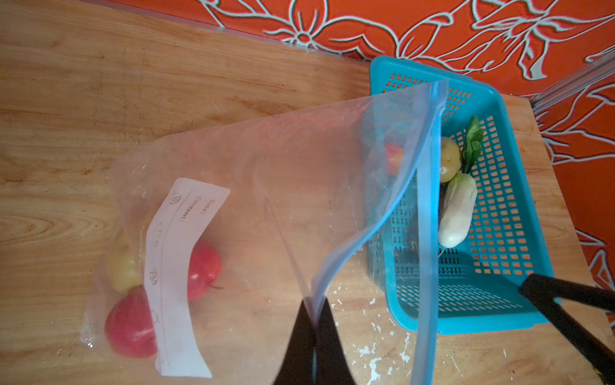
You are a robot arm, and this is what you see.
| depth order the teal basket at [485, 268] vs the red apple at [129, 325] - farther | teal basket |
